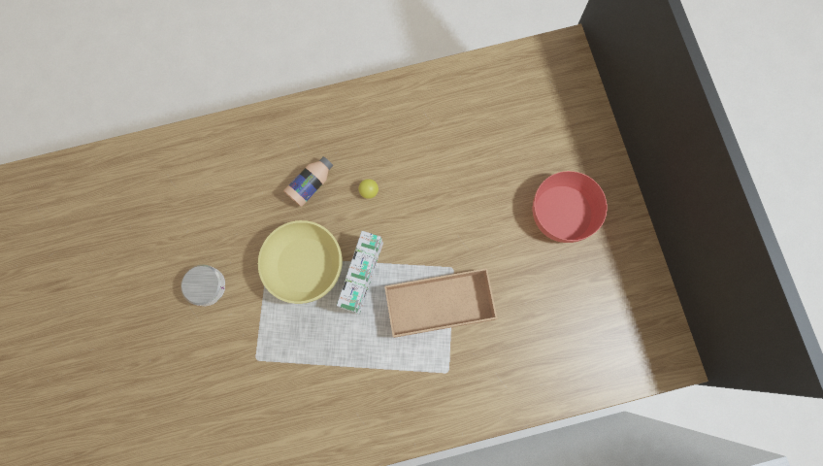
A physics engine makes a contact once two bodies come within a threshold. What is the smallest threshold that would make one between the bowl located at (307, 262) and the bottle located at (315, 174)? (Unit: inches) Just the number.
1.6

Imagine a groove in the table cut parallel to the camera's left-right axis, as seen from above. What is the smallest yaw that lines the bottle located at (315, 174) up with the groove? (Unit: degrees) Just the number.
49

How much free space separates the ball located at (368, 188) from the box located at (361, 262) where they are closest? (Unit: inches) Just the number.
3.3

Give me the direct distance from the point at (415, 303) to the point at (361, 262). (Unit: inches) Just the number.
5.9

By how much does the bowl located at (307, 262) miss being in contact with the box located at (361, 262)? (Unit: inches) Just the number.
0.7

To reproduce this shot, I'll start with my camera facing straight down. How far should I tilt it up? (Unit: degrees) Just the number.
12

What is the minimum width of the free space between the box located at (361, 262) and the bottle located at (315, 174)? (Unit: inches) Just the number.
5.7

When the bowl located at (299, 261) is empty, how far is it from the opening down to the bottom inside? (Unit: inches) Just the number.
1.9

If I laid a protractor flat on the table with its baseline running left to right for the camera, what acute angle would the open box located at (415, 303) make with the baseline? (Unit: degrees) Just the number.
10

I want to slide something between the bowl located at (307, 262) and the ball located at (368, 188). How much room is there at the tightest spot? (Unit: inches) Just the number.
4.2

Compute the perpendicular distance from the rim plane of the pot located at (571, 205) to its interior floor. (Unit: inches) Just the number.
2.6

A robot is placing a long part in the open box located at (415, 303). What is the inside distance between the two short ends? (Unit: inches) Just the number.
8.1

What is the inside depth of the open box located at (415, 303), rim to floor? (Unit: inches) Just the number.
1.8

